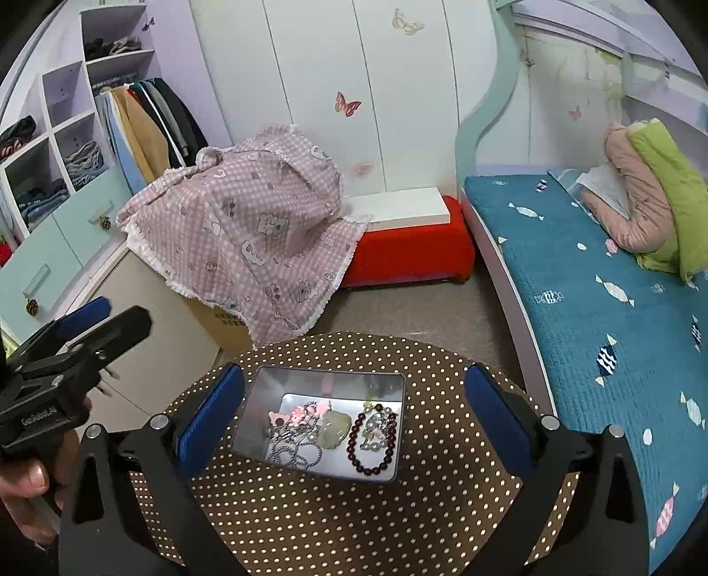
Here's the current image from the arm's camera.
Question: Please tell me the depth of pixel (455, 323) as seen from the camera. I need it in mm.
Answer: It's roughly 1150 mm from the lens.

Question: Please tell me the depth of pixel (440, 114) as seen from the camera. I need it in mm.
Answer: It's roughly 1042 mm from the lens.

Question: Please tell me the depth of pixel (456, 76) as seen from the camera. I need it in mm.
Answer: It's roughly 894 mm from the lens.

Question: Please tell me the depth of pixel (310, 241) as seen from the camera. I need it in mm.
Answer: It's roughly 1130 mm from the lens.

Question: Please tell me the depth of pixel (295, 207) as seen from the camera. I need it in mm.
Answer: It's roughly 930 mm from the lens.

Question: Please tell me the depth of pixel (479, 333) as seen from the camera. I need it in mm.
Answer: It's roughly 1081 mm from the lens.

